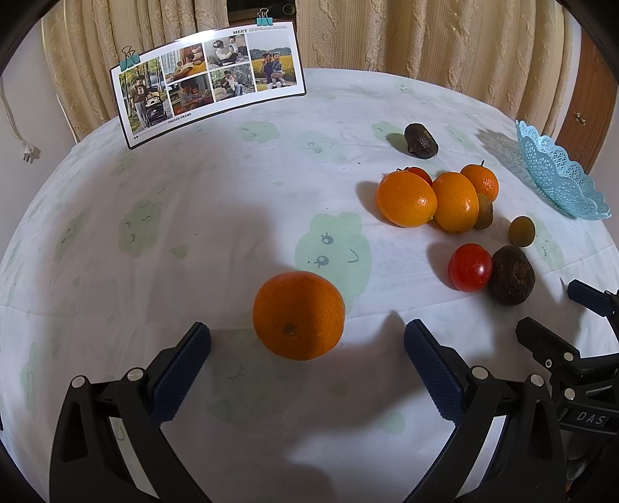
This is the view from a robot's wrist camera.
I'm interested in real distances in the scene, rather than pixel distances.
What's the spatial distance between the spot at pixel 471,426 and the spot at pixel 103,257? 9.4 inches
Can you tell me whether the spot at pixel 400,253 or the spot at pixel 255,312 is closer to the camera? the spot at pixel 255,312
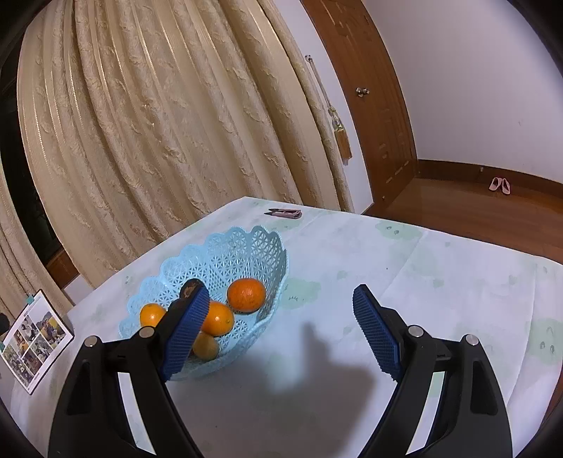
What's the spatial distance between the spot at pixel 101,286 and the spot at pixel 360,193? 58.3 inches
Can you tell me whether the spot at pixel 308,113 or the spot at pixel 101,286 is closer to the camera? the spot at pixel 101,286
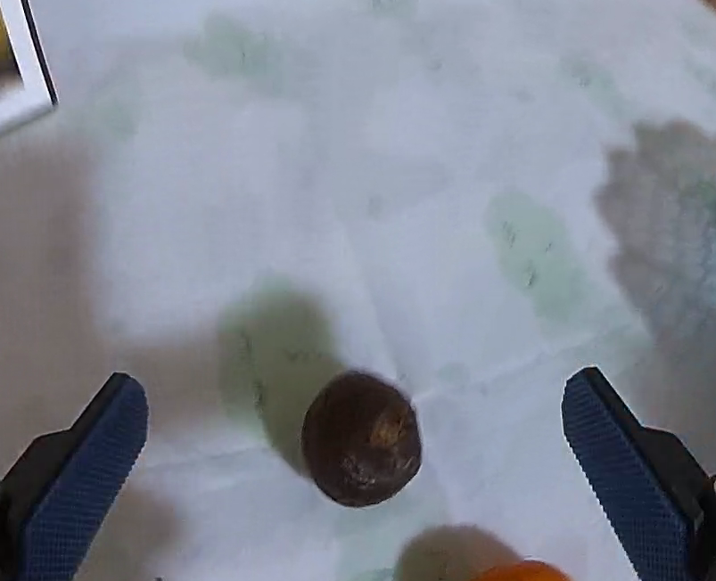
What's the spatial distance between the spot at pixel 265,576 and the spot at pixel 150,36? 11.3 inches
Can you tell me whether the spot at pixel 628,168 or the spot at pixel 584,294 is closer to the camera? the spot at pixel 584,294
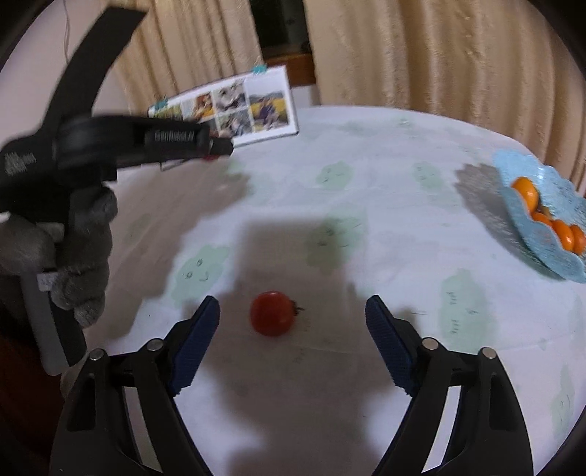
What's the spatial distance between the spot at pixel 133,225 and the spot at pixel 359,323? 12.4 inches
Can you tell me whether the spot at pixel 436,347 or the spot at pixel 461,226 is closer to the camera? the spot at pixel 436,347
